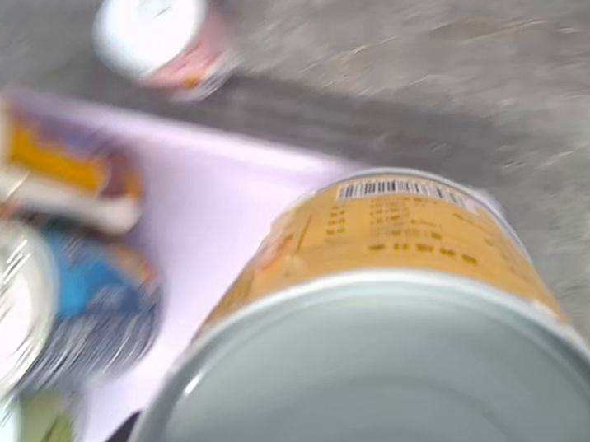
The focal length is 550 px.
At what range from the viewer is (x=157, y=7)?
0.389m

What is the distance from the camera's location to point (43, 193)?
0.344 meters

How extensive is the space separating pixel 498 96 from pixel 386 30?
3.81 inches

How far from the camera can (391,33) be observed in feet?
1.321

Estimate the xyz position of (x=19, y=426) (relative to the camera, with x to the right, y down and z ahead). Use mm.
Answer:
(-154, 107, 369)

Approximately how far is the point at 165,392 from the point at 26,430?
0.338 meters

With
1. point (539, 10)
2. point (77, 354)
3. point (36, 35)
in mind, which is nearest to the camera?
point (77, 354)

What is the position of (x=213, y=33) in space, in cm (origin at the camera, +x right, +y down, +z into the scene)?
(-5.8, -13.0, 40.7)

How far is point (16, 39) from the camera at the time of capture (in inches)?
19.48

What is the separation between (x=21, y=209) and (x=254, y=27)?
0.203 m

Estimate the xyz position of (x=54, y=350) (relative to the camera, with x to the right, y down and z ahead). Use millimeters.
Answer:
(-122, 60, 328)

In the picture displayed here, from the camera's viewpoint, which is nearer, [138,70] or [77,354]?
[77,354]

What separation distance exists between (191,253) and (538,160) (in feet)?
0.829

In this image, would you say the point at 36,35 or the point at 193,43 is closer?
the point at 193,43

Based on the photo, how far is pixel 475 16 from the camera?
387 millimetres

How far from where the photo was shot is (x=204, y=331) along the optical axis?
3.08 inches

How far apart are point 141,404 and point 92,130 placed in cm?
17.5

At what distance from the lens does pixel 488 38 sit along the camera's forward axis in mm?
381

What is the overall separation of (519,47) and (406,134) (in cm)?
10.3

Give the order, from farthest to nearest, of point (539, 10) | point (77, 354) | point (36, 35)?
point (36, 35)
point (539, 10)
point (77, 354)

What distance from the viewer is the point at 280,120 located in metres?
0.417

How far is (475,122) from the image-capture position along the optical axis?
0.376 m
